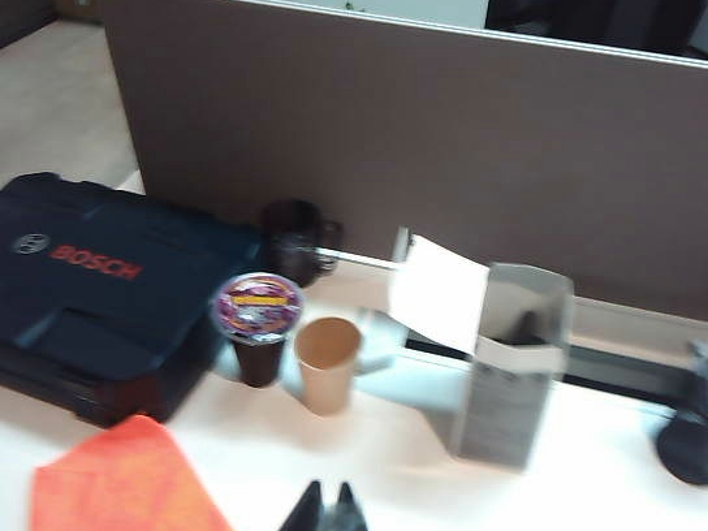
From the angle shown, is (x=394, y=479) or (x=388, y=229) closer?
(x=394, y=479)

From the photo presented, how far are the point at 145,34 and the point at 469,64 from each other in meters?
0.375

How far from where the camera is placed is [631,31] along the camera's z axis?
1597 mm

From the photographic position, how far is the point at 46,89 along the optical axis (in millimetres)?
2791

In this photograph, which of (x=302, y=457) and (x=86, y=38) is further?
(x=86, y=38)

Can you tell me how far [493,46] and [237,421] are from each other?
47.5 cm

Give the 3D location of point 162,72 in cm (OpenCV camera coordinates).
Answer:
(-23.0, -23.2, 72.7)

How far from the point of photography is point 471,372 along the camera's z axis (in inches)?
20.49

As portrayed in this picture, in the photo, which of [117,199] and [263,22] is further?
[117,199]

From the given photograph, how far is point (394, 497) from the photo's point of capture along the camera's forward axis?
1.913 ft

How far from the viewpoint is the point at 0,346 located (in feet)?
2.073

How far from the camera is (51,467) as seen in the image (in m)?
0.603

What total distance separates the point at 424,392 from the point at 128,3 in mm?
554

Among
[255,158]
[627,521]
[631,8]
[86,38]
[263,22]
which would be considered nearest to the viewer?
[627,521]

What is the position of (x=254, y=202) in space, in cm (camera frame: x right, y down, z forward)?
(-13.7, -8.7, 82.2)

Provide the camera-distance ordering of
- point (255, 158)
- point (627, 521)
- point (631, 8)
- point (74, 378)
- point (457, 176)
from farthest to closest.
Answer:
1. point (631, 8)
2. point (255, 158)
3. point (457, 176)
4. point (74, 378)
5. point (627, 521)

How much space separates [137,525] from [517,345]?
413 millimetres

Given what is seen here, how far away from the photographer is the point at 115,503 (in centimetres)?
57.5

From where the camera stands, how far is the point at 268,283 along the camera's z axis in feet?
2.103

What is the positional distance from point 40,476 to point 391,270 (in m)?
0.473

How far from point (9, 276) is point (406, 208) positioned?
1.530ft

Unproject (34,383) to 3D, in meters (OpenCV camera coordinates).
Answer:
(-0.338, 0.125, 0.648)

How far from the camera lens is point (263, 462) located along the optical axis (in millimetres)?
612
